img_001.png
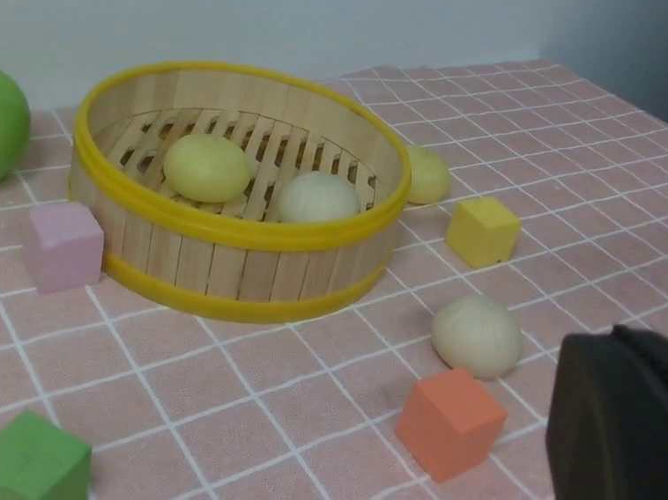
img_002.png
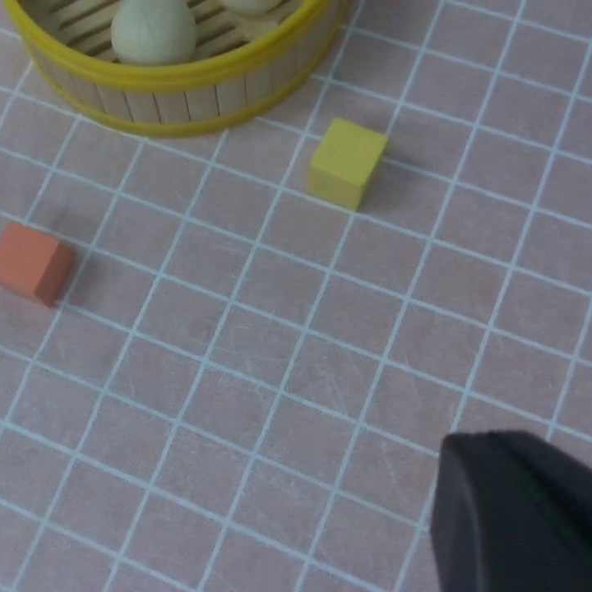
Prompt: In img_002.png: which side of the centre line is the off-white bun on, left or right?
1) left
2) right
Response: 1)

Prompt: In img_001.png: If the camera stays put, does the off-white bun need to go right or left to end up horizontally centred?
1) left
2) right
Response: 1)

